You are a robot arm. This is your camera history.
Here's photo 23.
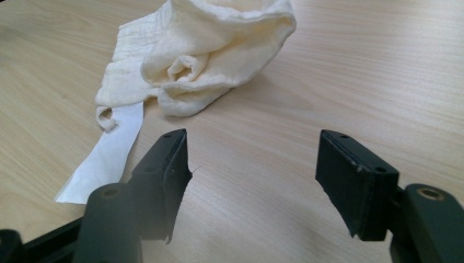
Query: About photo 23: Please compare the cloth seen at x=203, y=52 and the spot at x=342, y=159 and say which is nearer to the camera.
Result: The spot at x=342, y=159.
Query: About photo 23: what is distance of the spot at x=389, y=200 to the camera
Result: ~0.064 metres.
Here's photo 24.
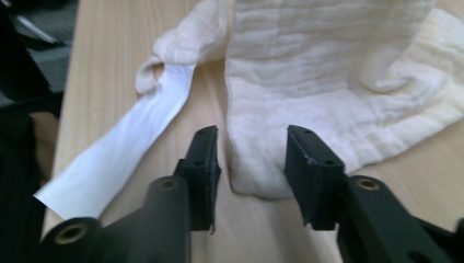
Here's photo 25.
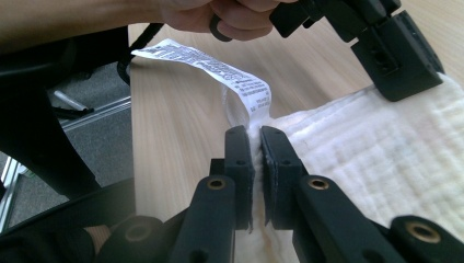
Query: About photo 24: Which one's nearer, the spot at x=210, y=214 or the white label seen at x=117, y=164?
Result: The spot at x=210, y=214.
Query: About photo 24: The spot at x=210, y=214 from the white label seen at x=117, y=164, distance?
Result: ~0.065 metres.
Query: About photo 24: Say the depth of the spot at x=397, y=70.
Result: ~0.143 metres.
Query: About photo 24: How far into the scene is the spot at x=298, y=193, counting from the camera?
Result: ~0.084 metres.
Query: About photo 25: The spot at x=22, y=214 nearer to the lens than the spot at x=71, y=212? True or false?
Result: False.
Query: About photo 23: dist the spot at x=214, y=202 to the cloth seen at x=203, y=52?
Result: ~0.120 metres.
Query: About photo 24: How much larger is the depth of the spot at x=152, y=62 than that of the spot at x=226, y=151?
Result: ~0.044 metres.
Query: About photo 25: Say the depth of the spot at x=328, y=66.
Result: ~0.221 metres.
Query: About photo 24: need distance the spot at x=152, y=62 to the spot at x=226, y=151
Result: ~0.083 metres.
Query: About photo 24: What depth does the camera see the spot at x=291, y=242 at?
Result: ~0.102 metres.
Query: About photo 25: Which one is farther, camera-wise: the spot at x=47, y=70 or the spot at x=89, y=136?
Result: The spot at x=89, y=136.
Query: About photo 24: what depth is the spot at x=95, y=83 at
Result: ~0.144 metres.
